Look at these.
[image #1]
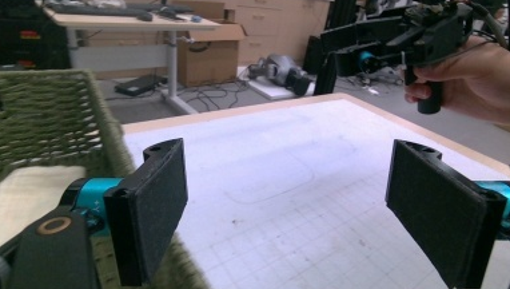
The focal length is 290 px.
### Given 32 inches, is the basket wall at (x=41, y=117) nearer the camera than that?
Yes.

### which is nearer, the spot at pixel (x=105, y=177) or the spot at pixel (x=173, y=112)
spot at pixel (x=105, y=177)

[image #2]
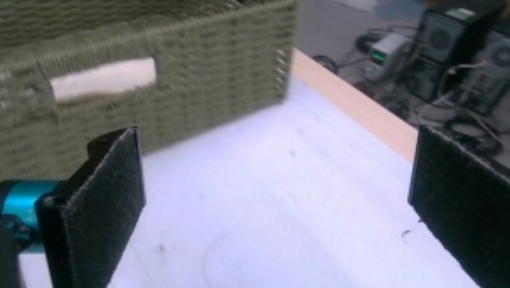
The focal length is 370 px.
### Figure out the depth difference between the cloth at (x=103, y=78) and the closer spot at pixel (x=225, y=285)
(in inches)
4.5

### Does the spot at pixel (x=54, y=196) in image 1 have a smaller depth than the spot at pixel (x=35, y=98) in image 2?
No.

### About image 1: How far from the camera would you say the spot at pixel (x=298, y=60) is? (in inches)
138.7

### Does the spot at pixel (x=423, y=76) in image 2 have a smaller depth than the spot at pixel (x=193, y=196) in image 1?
No.

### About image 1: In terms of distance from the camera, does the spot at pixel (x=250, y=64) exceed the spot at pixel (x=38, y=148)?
Yes.

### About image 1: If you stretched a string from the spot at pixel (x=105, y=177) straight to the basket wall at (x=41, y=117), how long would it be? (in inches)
4.1

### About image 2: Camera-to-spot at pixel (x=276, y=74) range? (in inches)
15.3

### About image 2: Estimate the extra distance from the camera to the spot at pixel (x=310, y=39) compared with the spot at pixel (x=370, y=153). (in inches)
62.5

